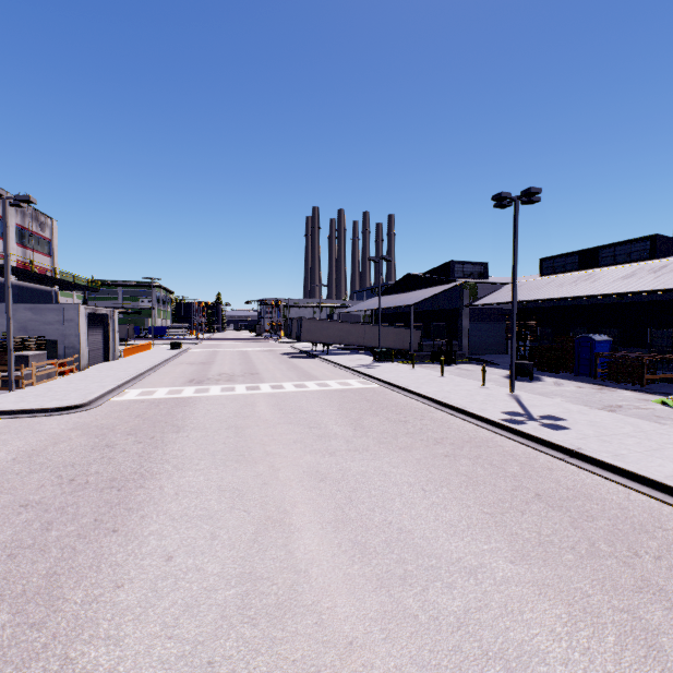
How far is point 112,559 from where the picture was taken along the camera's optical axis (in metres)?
5.51

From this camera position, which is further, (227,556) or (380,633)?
(227,556)

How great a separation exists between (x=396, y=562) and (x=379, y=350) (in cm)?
2689

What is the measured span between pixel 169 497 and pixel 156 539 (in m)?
1.52

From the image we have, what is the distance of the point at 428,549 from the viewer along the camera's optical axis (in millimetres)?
5831

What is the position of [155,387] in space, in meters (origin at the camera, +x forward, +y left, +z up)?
(20.41, 10.67, -3.05)

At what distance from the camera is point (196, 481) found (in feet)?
27.1

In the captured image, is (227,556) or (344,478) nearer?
(227,556)

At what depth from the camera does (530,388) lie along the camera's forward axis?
19.9 metres

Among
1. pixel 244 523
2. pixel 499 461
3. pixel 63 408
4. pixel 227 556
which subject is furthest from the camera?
pixel 63 408

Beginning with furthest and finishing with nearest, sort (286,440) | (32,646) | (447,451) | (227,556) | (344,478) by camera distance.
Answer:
(286,440)
(447,451)
(344,478)
(227,556)
(32,646)

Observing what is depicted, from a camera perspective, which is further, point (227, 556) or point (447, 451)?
point (447, 451)

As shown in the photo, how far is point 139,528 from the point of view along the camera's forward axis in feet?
20.8

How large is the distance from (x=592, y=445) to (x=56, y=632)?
1235 cm

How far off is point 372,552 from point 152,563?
3.50 metres

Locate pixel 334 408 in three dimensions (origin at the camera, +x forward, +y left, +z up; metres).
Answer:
(15.55, 0.10, -3.24)

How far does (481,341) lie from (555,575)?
34297mm

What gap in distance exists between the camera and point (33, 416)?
13834mm

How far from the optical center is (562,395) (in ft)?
59.2

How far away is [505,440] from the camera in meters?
11.4

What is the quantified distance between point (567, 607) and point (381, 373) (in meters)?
20.1

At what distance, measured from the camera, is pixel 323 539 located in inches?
239

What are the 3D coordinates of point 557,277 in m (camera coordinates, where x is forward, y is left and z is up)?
(31.84, -20.02, 5.27)
